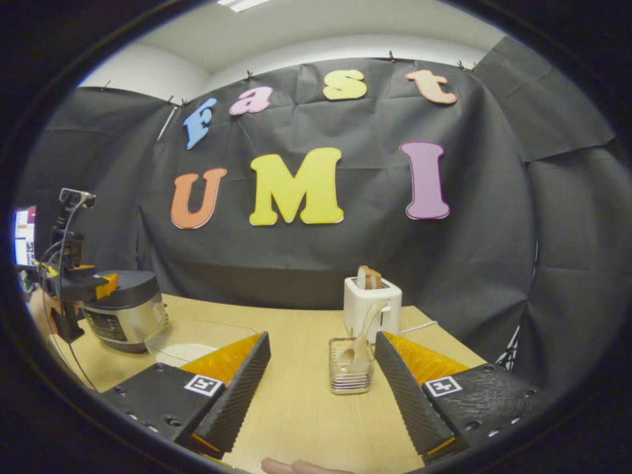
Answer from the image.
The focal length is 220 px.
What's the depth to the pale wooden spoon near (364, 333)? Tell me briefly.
14.3 in.
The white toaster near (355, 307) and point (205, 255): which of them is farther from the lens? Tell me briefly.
Farther: point (205, 255)
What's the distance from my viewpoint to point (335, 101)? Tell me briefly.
Somewhere near 30.6 in.
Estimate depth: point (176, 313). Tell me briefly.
25.3 in or so.
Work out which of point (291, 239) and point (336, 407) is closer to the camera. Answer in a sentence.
Point (336, 407) is in front.
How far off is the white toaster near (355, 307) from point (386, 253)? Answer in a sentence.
I'd say 10.8 in.
